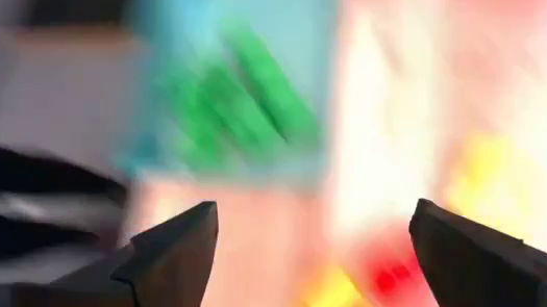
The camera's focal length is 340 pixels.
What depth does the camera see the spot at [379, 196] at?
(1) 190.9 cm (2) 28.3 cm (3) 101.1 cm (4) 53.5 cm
(2) 28.3 cm
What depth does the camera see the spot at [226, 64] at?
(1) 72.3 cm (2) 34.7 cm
(2) 34.7 cm
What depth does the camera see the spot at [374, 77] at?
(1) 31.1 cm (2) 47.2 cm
(1) 31.1 cm
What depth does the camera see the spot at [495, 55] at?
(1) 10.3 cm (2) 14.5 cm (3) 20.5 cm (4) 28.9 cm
(4) 28.9 cm
